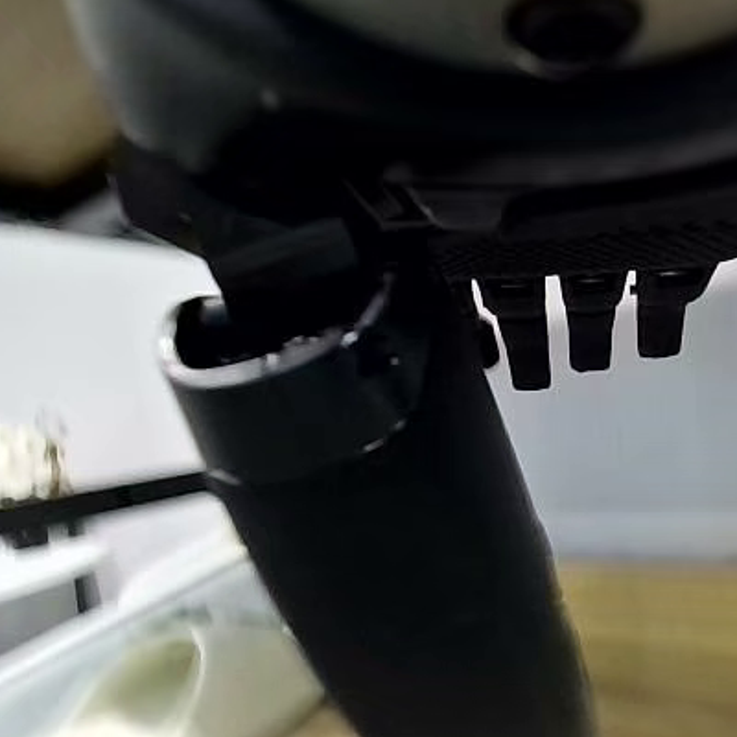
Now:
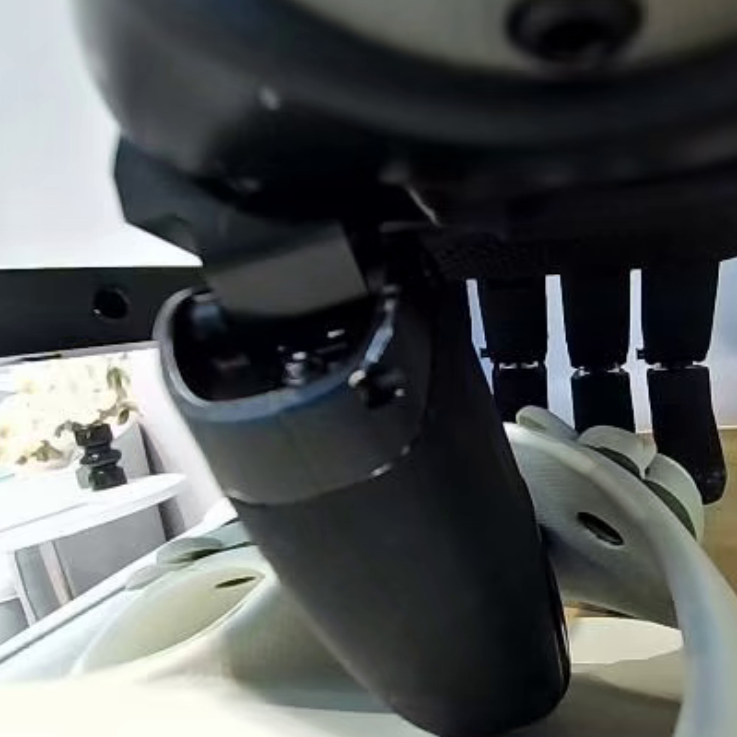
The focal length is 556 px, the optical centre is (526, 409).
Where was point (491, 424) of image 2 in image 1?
on the gripper
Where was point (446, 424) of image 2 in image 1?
on the gripper
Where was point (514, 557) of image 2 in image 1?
on the gripper
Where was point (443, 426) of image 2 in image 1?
on the gripper
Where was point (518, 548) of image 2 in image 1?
on the gripper
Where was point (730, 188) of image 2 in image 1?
on the gripper
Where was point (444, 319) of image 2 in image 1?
on the gripper
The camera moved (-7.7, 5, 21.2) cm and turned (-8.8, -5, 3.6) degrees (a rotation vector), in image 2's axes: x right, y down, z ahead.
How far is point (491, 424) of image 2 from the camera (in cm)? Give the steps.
In image 1: it moves with the camera, so can't triangulate
Depth ≈ 6.9 cm
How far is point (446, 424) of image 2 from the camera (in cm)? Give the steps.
In image 1: it moves with the camera, so can't triangulate
Depth ≈ 6.1 cm
